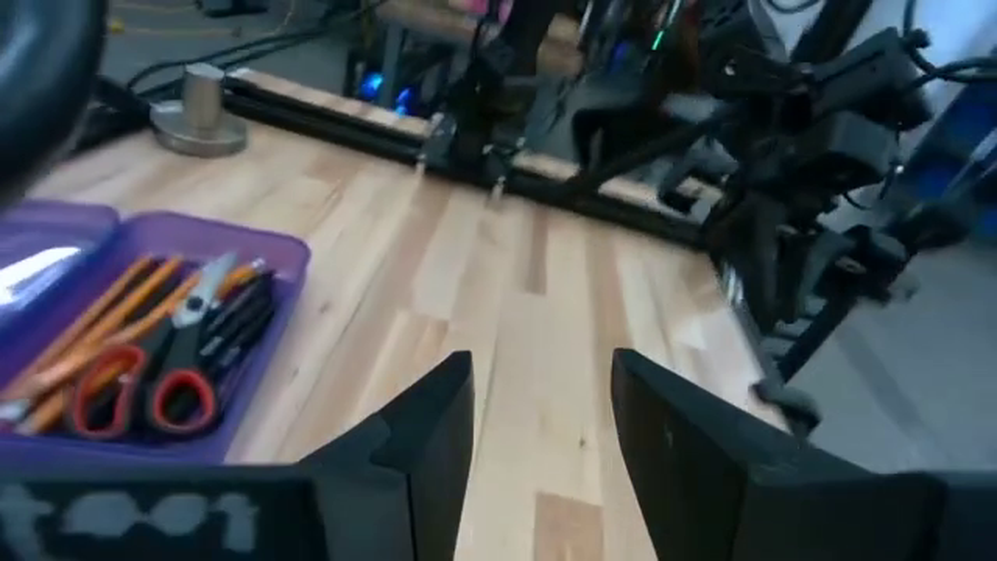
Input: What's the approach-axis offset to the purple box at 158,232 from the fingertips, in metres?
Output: Approximately 0.291 m.
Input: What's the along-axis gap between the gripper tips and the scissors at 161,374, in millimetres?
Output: Approximately 166 mm.
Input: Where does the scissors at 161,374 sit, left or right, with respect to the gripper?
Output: Left.
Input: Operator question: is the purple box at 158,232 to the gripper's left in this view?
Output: Yes.
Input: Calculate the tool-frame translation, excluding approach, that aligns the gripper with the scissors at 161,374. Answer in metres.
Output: Left 0.215 m, then down 0.097 m.
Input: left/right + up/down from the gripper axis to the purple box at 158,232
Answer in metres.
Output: Left 0.285 m, then down 0.041 m.
